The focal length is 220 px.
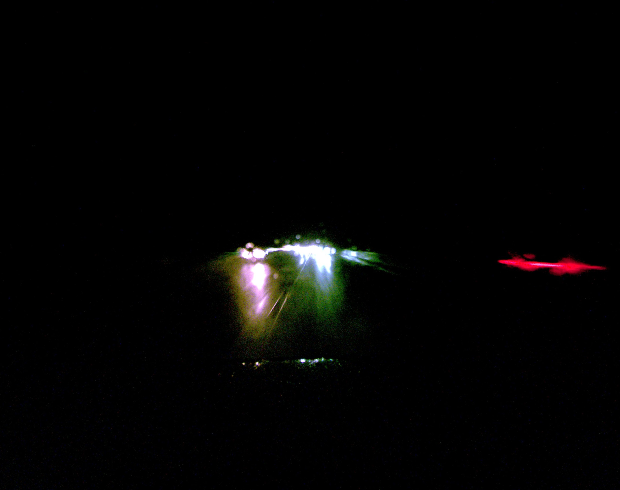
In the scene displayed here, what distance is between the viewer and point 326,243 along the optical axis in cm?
375

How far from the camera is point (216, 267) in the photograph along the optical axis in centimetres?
1847

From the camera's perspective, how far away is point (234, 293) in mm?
7927

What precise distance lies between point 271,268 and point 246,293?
27.1 feet

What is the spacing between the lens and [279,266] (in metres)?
17.8

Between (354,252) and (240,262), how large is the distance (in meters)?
12.2

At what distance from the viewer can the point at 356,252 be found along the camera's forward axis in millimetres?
22042

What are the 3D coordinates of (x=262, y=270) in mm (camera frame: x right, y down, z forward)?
(-3347, 1593, 14964)

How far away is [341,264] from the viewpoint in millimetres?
17593

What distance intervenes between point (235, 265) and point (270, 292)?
12942 millimetres

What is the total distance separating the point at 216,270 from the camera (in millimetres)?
15922

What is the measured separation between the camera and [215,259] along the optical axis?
26.1 meters

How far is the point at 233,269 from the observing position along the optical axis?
1638cm

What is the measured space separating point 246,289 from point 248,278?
113 inches

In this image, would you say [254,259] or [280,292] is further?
[254,259]

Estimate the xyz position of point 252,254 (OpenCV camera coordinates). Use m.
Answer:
(-6.38, 0.77, 23.64)

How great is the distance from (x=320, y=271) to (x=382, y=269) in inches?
144

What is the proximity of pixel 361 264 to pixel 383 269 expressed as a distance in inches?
173

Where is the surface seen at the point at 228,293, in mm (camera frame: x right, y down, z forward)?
(-3046, 1681, 7981)
